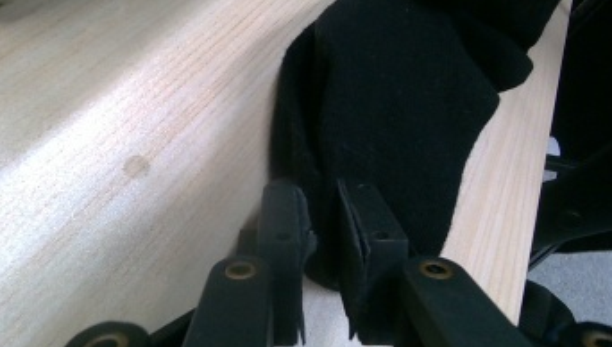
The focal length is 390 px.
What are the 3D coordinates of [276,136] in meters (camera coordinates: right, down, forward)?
(-0.009, -0.010, 0.111)

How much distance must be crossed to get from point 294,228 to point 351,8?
0.108 m

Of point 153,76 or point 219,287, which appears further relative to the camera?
point 153,76

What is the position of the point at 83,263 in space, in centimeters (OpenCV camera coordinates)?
(-4.9, 2.0, 8.2)

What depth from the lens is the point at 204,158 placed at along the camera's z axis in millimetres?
106

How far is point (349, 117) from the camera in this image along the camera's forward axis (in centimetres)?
11.6

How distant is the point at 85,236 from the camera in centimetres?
8.3

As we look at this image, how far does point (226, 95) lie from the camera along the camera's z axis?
0.116 metres

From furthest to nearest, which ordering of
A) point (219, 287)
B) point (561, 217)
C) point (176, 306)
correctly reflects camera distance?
point (561, 217) → point (176, 306) → point (219, 287)

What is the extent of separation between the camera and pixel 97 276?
82 mm

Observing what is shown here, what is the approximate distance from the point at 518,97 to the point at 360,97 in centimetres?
14.4

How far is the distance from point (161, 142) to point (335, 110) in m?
0.049

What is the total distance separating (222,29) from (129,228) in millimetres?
70

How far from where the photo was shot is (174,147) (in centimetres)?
10.2

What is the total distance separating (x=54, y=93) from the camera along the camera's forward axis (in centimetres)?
8.9

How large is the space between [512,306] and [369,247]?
0.125 m

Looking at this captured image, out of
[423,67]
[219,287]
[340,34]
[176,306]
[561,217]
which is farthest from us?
[561,217]

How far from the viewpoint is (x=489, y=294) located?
15.8 centimetres

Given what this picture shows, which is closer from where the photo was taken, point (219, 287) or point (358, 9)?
point (219, 287)

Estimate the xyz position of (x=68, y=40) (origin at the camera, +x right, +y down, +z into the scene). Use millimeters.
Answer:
(-60, -34, 94)

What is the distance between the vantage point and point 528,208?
0.195 metres

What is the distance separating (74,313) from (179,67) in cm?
7.0

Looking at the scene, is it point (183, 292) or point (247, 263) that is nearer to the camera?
point (247, 263)
